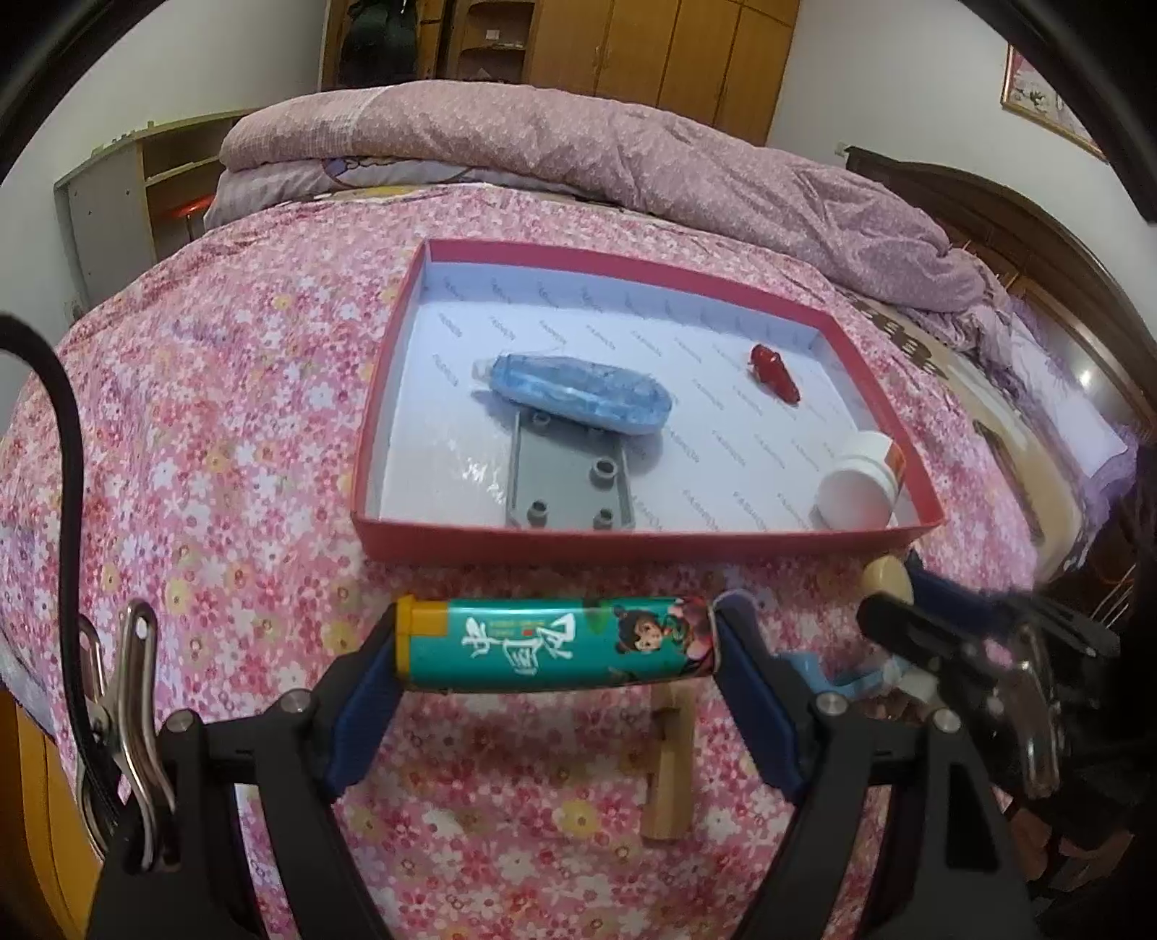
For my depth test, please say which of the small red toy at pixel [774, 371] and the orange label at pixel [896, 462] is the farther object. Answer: It would be the small red toy.
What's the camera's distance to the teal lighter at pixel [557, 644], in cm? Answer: Roughly 9.8 centimeters.
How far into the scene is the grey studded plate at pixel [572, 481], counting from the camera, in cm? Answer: Approximately 16.8 centimeters.
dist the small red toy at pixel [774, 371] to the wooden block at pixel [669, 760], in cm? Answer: It comes to 21.3 centimeters.
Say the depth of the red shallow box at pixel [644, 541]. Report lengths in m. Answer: I'd say 0.139 meters.
